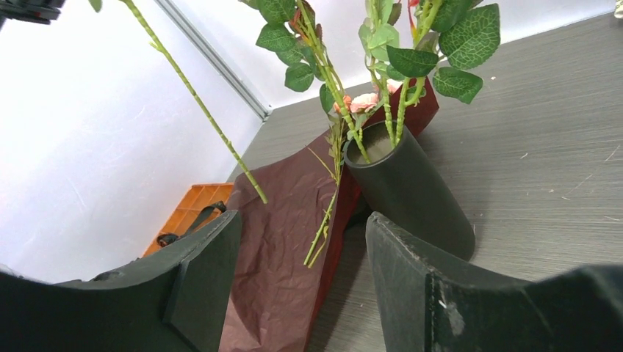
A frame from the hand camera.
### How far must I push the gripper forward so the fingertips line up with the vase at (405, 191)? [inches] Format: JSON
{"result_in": 4.5}

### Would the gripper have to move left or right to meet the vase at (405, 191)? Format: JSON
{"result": "right"}

